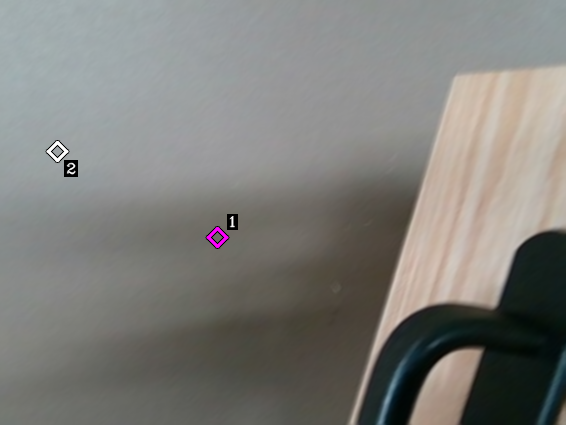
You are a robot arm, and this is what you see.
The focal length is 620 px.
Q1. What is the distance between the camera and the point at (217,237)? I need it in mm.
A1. 373 millimetres

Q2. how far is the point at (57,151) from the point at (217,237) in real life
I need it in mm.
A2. 105 millimetres

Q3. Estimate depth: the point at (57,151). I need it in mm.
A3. 345 millimetres

